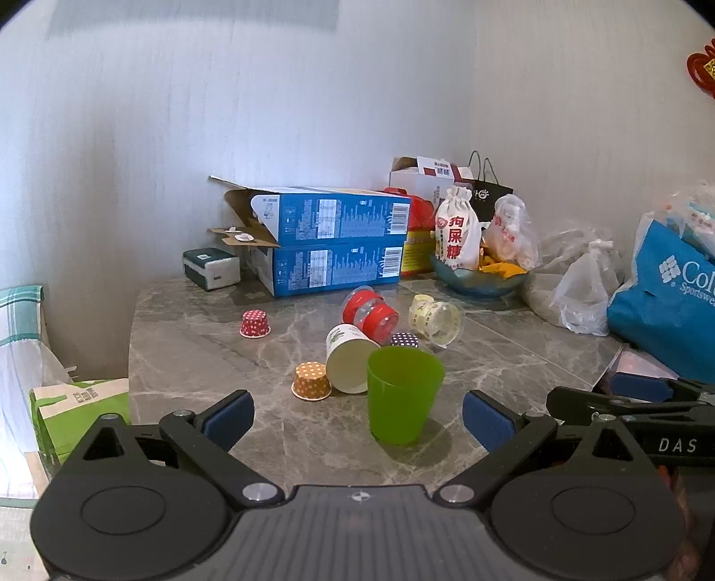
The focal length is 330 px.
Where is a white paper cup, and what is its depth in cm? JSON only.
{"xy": [348, 346], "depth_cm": 38.0}
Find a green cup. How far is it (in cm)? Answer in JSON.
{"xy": [396, 404], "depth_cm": 29.6}
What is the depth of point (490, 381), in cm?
43.8
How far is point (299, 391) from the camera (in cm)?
38.3
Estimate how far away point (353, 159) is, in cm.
90.8
